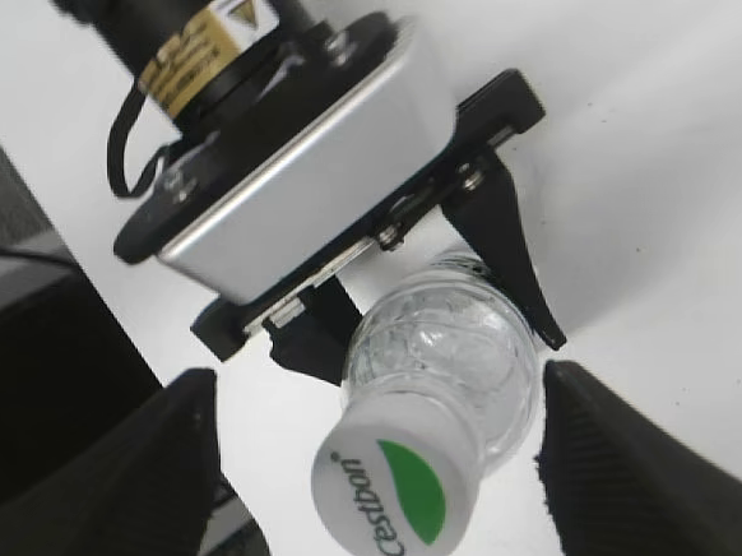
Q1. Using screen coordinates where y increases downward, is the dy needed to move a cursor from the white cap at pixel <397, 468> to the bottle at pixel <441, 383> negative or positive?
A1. Negative

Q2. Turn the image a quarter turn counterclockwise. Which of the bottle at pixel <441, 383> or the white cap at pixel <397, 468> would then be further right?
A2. The white cap

